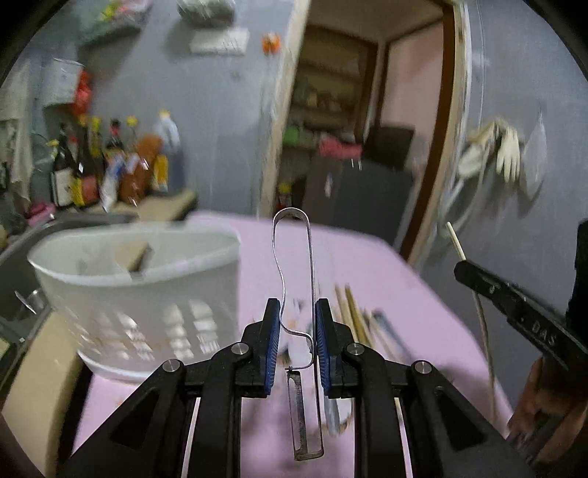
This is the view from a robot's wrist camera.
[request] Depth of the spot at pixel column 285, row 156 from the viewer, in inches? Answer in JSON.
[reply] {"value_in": 73.5}
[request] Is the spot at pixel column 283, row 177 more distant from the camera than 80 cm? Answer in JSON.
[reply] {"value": true}
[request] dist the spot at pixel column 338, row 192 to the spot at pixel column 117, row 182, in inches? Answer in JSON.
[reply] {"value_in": 38.2}
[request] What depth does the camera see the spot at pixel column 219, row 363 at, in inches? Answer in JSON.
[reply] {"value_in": 2.7}
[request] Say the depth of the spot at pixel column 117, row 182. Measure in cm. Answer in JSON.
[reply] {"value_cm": 46.0}
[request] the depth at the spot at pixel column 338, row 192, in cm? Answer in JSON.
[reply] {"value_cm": 111.5}
